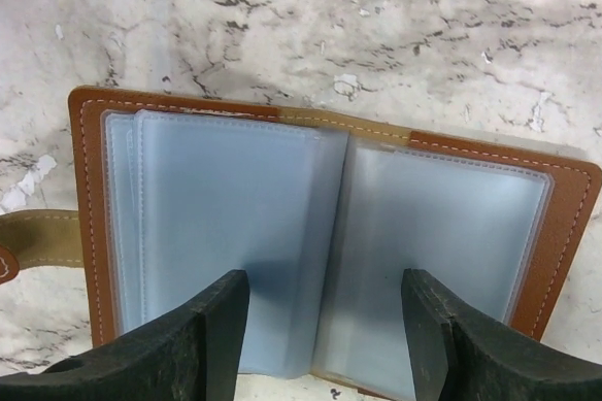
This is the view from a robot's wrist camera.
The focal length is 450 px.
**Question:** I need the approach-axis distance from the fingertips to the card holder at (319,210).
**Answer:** 9 millimeters.

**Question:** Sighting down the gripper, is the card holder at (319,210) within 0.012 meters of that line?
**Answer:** No.

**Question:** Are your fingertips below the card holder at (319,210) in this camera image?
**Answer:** Yes.

